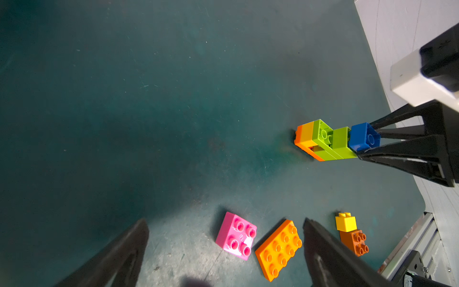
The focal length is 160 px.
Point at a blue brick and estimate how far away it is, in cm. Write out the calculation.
Location: (365, 139)
Edges: (360, 124), (366, 149)
Size in pixels = sqrt((366 - 360)^2 + (149 - 124)^2) = 26 px
Actual size ≈ 3.0 cm
Distance from the camera = focal length * actual size / size in pixels = 160 * 3.0 / 26 = 18.5 cm
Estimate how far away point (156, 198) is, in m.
0.148
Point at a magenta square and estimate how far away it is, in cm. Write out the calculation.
Location: (238, 231)
Edges: (220, 227), (252, 243)
Size in pixels = sqrt((252 - 220)^2 + (243 - 227)^2) = 36 px
Actual size ≈ 3.6 cm
Distance from the camera = focal length * actual size / size in pixels = 160 * 3.6 / 36 = 16.0 cm
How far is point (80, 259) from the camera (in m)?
0.118
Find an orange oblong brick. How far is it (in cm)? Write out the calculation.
Location: (275, 252)
Edges: (261, 268), (297, 232)
Size in pixels = sqrt((297 - 261)^2 + (268 - 232)^2) = 51 px
Actual size ≈ 6.2 cm
Distance from the camera = focal length * actual size / size in pixels = 160 * 6.2 / 51 = 19.5 cm
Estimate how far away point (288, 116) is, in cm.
25.6
